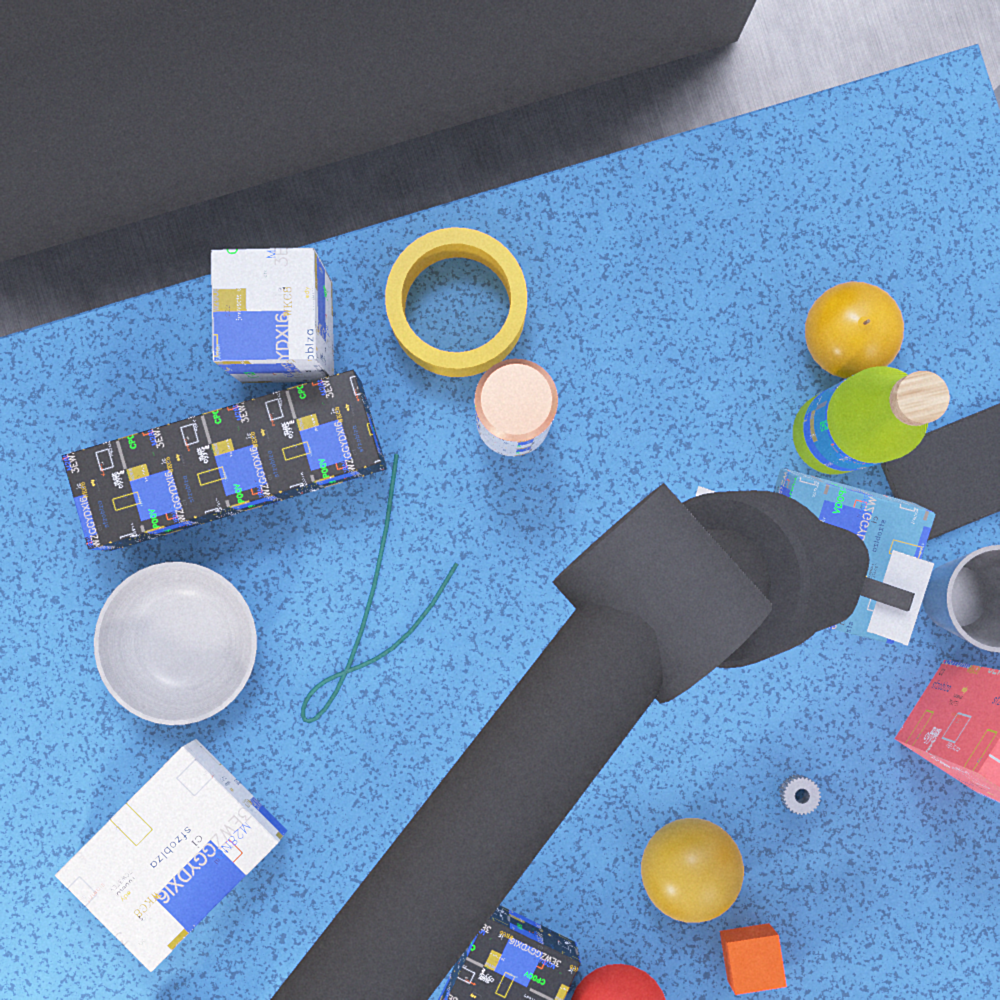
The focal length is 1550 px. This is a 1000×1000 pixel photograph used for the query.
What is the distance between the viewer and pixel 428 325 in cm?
112.2

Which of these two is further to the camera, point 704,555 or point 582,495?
point 582,495

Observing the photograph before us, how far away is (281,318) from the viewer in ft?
3.28

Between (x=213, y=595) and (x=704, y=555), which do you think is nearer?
(x=704, y=555)

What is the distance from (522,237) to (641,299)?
0.10 m

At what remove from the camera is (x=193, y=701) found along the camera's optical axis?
109.4 centimetres

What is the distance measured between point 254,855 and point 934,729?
0.47 m

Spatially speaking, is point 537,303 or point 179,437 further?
point 537,303

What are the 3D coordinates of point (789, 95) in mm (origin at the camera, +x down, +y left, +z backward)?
(-478, -342, -1839)

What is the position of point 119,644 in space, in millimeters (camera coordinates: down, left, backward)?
(102, 268, -1095)

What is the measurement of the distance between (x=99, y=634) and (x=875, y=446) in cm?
53.7

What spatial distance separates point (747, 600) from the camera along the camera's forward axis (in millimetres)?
547

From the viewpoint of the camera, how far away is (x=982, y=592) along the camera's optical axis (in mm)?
1112

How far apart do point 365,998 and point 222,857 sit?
57.3 centimetres

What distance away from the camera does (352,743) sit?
1108 millimetres

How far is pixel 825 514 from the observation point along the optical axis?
787 millimetres

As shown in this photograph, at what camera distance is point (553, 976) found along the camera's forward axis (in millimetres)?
1041
